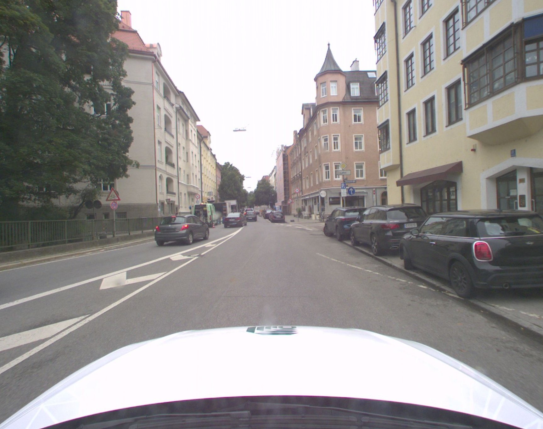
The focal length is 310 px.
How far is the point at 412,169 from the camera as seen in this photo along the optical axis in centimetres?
1812

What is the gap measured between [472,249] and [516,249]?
1.98 feet

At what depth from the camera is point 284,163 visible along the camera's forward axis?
74.0 m

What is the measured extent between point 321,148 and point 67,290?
34.3 m

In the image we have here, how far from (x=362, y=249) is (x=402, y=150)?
1027cm

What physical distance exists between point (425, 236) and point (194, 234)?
1116 cm

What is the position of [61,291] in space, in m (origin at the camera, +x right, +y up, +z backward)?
(-4.23, -1.52, -6.10)

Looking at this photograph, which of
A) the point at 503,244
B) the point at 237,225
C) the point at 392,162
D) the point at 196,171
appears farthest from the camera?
the point at 196,171

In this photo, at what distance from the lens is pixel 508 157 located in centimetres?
1123

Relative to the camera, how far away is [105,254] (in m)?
12.3

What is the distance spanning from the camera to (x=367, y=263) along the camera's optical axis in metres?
8.75

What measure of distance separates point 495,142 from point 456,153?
8.01 ft

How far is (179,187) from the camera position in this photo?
43.3 meters

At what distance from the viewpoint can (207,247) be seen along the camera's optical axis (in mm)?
13322

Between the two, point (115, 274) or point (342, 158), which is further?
point (342, 158)

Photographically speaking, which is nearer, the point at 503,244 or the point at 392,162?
the point at 503,244

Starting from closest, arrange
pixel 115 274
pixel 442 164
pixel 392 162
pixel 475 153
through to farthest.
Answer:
1. pixel 115 274
2. pixel 475 153
3. pixel 442 164
4. pixel 392 162

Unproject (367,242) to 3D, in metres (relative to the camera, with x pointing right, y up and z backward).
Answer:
(3.67, -1.03, -11.79)

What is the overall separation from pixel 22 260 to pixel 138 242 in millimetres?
7137

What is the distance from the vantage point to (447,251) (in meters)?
5.48

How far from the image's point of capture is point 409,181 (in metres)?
17.0

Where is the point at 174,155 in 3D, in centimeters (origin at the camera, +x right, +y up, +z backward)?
(-1320, 797, -4124)

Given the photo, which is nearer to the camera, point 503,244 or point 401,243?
point 503,244
